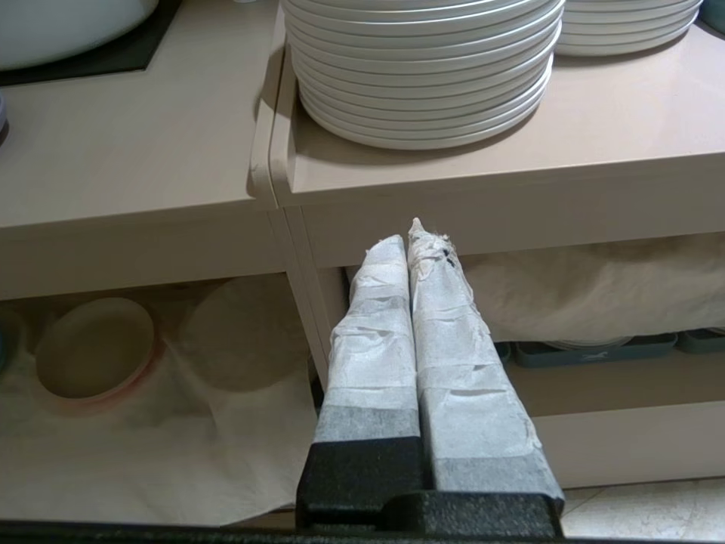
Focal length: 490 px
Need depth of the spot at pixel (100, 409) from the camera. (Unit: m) approximately 0.748 meters
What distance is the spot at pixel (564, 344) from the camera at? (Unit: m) approximately 0.769 meters
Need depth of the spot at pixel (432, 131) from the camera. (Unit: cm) approximately 38.5 centimeters
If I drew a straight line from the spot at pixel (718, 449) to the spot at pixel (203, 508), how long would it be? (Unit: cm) approximately 91.8 centimeters
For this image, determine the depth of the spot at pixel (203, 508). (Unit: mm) approximately 768 millimeters
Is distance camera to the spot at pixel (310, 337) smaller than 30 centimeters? no
